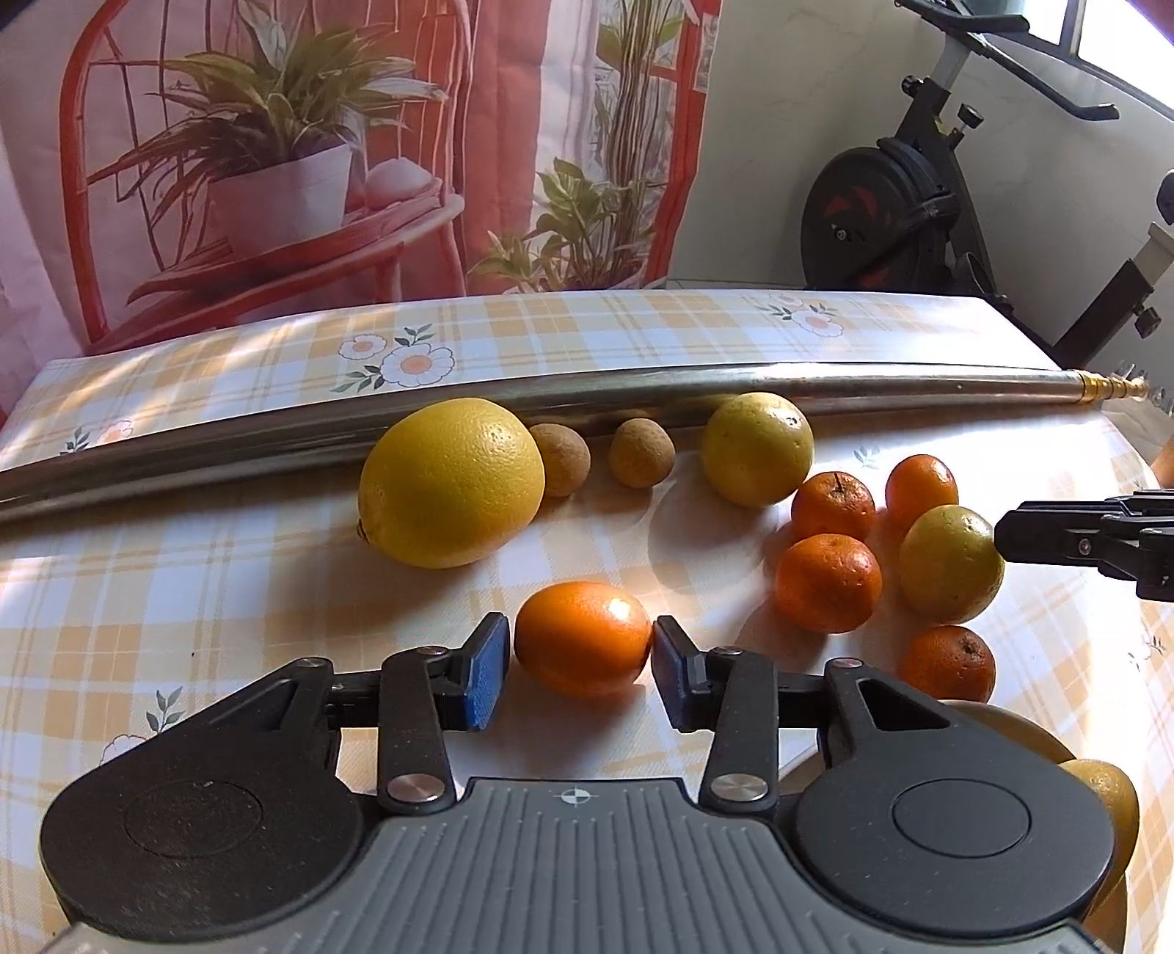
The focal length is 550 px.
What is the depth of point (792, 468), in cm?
20.4
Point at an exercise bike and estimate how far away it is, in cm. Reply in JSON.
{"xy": [890, 220], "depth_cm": 91.4}
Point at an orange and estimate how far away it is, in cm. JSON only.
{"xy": [580, 637], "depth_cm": 13.4}
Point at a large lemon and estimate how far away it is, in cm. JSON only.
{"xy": [450, 481], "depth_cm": 16.1}
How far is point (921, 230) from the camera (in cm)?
85.0
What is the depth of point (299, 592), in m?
0.176
